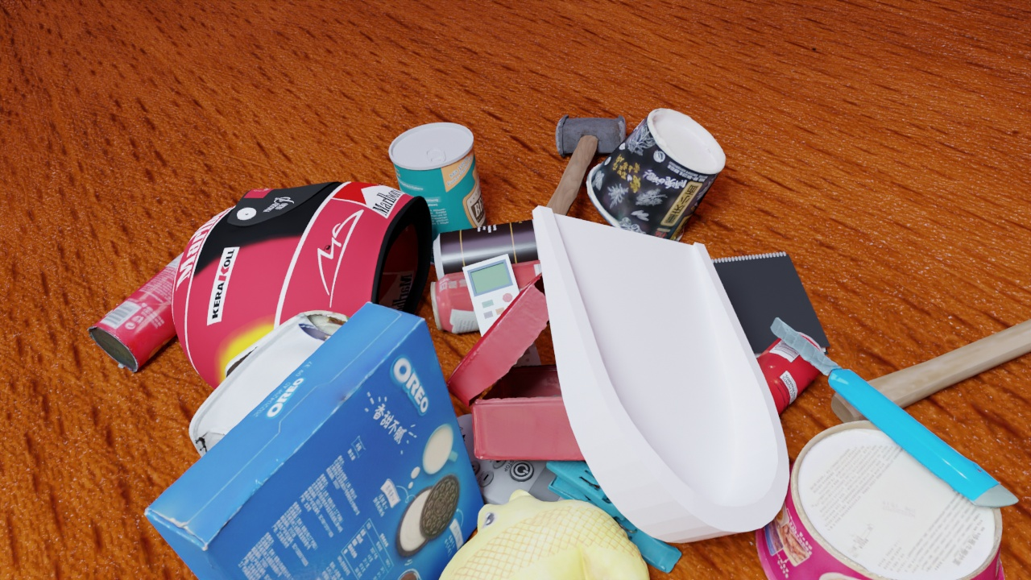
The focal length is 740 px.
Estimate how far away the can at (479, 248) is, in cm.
86.1
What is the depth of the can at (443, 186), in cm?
90.4
